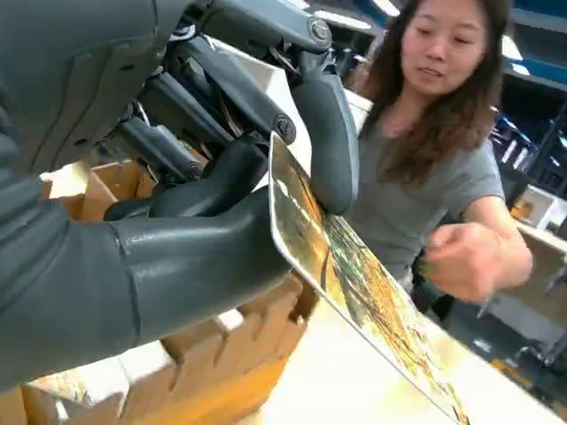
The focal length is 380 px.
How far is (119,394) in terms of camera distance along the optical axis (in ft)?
0.643

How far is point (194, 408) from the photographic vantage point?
259mm

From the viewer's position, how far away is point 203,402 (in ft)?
0.860

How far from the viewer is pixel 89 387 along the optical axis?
19.1cm

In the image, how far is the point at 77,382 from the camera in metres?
0.191

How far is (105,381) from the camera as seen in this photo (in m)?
0.196

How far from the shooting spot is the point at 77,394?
0.187 metres

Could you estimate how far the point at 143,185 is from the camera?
0.344 meters
